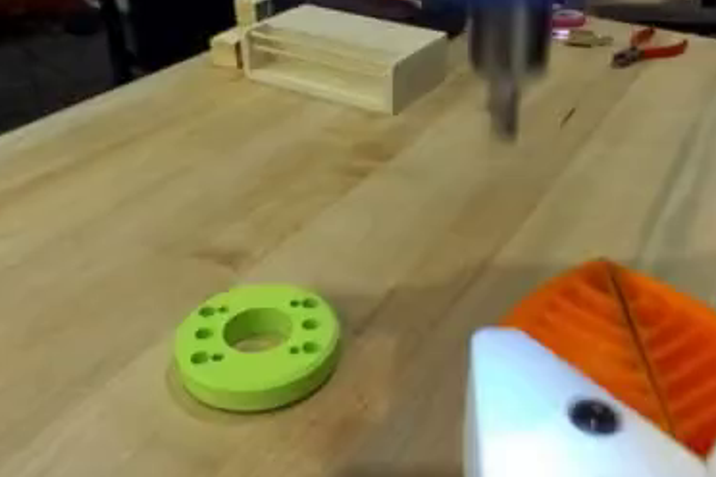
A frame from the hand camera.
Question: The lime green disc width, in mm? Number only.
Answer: 85

